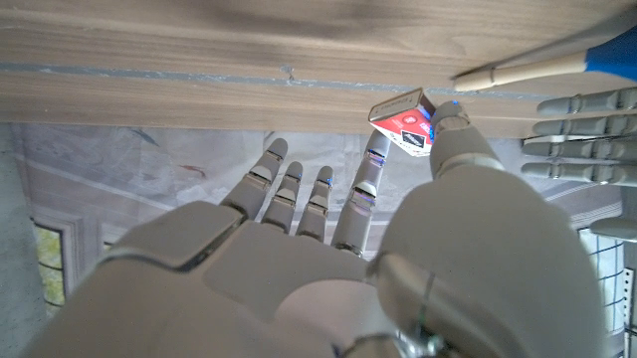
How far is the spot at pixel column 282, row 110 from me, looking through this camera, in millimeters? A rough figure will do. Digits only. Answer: 377
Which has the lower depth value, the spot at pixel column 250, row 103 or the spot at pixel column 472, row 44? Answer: spot at pixel column 472, row 44
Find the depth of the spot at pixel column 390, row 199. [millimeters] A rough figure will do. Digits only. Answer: 559
